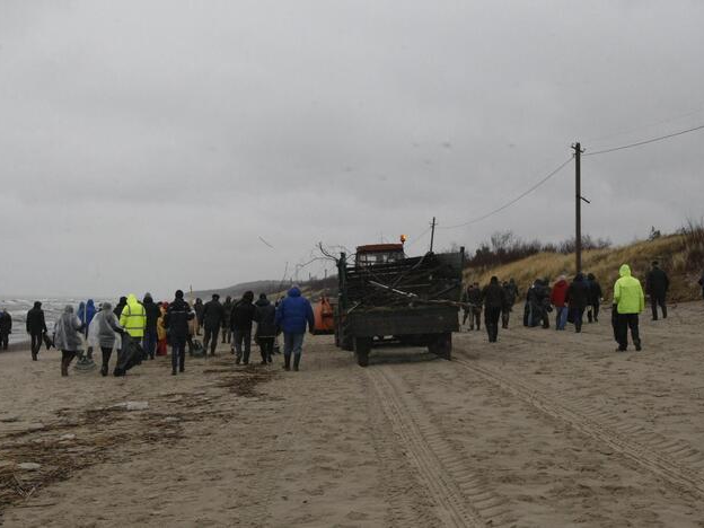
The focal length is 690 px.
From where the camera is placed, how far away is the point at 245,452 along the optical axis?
7.13 meters

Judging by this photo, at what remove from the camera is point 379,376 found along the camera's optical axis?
42.7ft

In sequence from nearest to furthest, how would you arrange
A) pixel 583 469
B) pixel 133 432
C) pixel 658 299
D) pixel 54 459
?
pixel 583 469
pixel 54 459
pixel 133 432
pixel 658 299

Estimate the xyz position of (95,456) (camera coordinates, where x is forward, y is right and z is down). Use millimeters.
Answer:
(7284, -2743, 2057)

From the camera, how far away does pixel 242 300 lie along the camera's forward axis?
1616cm

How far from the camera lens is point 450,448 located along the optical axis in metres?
6.88

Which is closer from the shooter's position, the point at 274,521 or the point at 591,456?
the point at 274,521

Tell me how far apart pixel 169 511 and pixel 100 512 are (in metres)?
0.55

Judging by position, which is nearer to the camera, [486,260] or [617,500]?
[617,500]

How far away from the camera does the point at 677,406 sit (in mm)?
8279

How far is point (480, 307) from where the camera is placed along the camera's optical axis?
19787 mm

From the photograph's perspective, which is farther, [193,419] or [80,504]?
[193,419]

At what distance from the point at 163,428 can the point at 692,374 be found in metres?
7.86

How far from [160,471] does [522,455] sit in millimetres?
3433

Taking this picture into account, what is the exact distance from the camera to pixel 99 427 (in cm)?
905

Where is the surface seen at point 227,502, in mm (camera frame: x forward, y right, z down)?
(5427, -987, 1889)

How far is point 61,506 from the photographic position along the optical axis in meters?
5.50

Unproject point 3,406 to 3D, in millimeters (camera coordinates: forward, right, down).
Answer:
(11184, -5736, 2354)

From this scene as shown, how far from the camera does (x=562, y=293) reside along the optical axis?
21.7m

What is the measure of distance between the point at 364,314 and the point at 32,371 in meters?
8.86

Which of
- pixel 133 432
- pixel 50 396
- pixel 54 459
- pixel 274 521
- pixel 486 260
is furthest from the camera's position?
pixel 486 260

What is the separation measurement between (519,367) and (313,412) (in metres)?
5.28

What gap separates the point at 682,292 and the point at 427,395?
2316 centimetres
